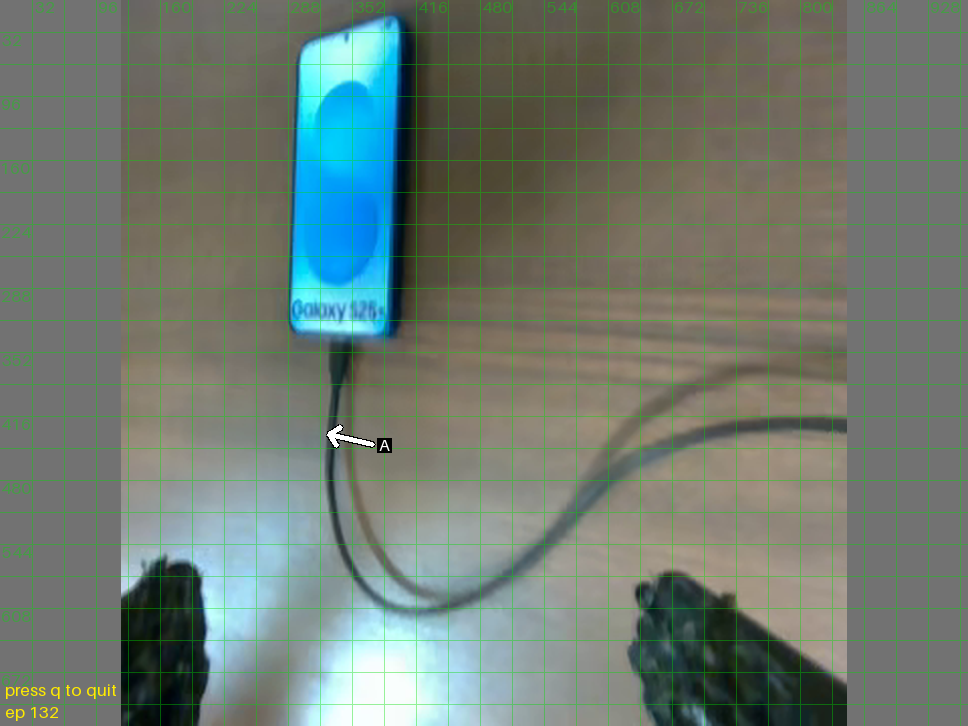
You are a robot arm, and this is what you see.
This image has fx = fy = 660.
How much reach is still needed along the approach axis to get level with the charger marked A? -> It's 23.9 centimeters.
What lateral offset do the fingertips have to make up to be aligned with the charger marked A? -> Maybe 5.8 centimeters to the left.
